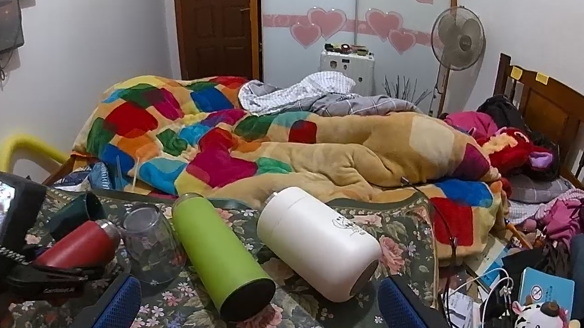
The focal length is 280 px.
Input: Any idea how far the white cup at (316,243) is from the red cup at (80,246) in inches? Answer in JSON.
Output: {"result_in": 10.4}
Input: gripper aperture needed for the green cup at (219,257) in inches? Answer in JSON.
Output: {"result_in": 2.5}
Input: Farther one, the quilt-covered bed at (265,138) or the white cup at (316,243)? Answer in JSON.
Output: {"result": "quilt-covered bed"}
